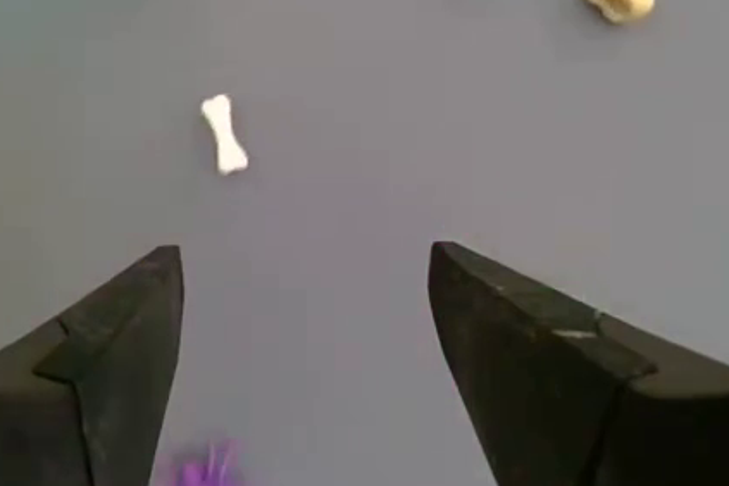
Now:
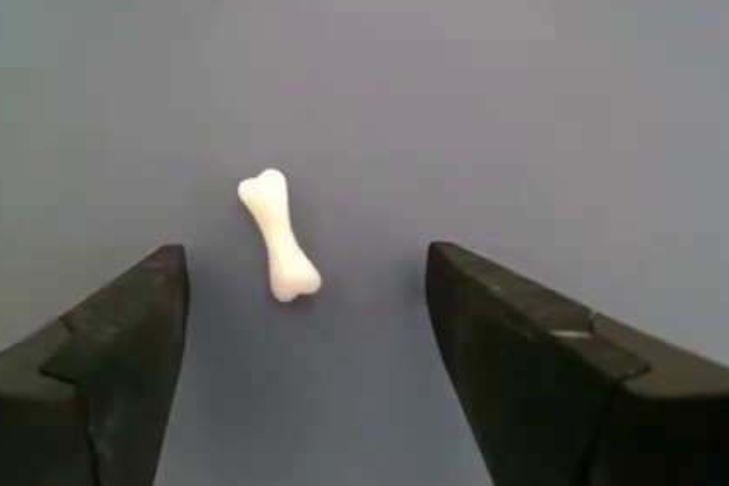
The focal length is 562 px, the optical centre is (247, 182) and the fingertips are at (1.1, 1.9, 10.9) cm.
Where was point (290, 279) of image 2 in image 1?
[230, 161]
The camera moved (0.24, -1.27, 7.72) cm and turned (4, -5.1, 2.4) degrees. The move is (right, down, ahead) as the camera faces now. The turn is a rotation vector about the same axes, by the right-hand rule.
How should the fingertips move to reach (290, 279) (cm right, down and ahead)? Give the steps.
In image 1: (230, 161)
Lens distortion: small
Corrected for the turn = (230, 161) rotated by (-4, 5.1, -2.4) degrees = (280, 200)
Disparity in y = 200 - 279 = -79 px
Pixels from centre = 200 - 182 = 18 px
Depth = (focal length · move down - pixels from centre · move ahead) / disparity = (562 · (-1.27) - 18 · 7.72) / (-79) = (-713.74 - 138.96) / (-79) = -852.7 / (-79) = 10.8 cm
Right of the camera = (x - centre x) · depth / focal length = (290 - 247) · 10.8 / 562 = 0.8 cm
Down from the camera = (y - centre y) · depth / focal length = (279 - 182) · 10.8 / 562 = 1.9 cm
From the fingertips = (right, down, depth) - fingertips = (0.8, 1.9, 10.8) - (1.1, 1.9, 10.9) = (-0.3, 0.0, -0.1) cm
Between the fingers? yes
